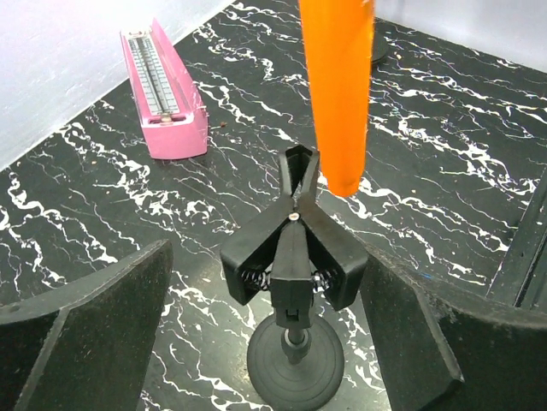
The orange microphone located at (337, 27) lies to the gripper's right.
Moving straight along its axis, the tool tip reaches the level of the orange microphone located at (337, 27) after 3 in.
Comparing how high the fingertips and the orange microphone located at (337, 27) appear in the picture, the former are lower.
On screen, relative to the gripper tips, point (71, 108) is higher.
